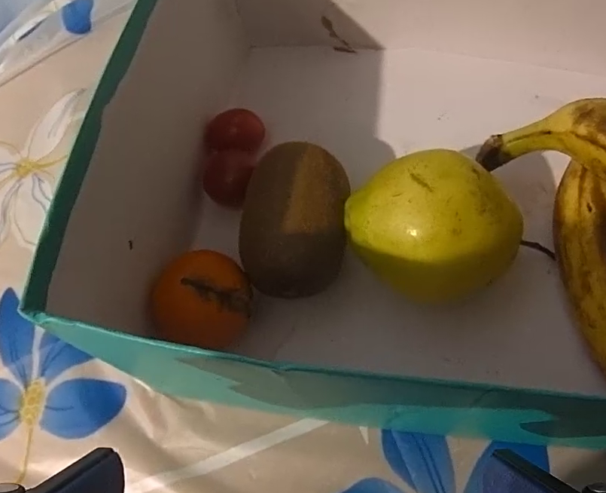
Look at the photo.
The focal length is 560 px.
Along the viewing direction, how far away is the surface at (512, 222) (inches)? 8.2 in
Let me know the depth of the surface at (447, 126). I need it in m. 0.277 m
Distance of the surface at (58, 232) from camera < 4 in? no
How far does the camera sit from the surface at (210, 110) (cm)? 27.6 cm
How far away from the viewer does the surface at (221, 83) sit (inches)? 11.2 in
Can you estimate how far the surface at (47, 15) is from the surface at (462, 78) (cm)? 29.6 cm
